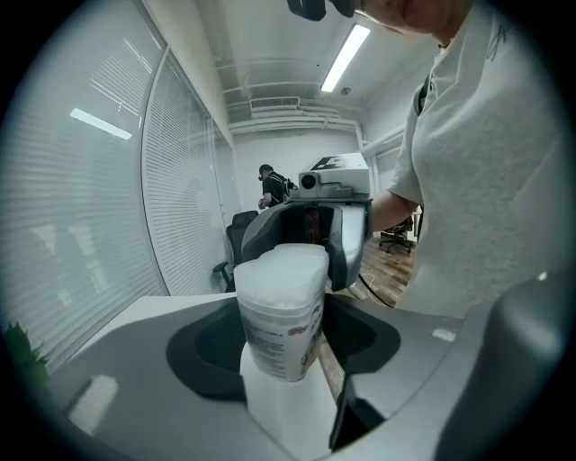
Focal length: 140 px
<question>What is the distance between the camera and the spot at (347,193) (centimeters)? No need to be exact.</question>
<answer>about 15 centimeters</answer>
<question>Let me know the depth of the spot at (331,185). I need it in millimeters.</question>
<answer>about 156 millimeters</answer>
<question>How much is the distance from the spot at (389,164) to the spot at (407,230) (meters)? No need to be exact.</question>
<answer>about 1.47 meters</answer>
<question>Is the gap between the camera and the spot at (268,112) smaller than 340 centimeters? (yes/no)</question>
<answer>yes</answer>
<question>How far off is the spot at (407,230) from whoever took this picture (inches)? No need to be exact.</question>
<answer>about 81 inches</answer>
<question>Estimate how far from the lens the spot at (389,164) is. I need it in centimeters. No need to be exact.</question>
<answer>about 236 centimeters</answer>
